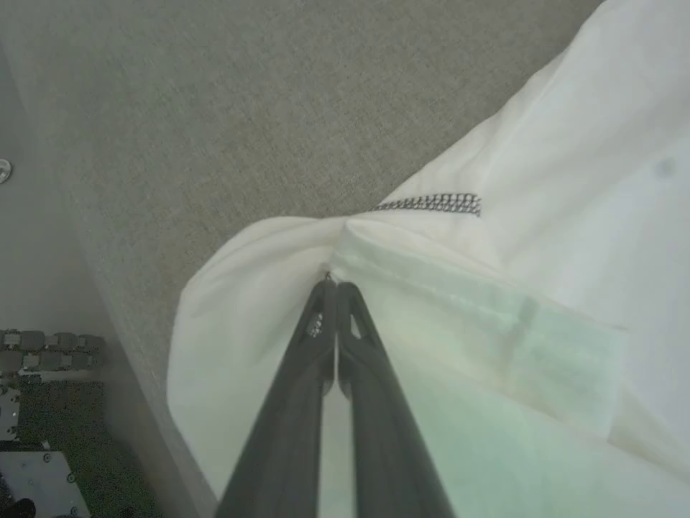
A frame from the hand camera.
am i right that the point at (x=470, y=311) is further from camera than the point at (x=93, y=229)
No

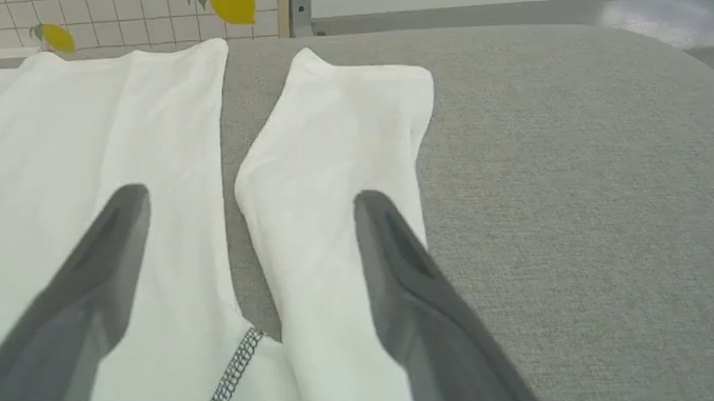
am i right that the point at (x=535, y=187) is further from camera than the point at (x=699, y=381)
Yes

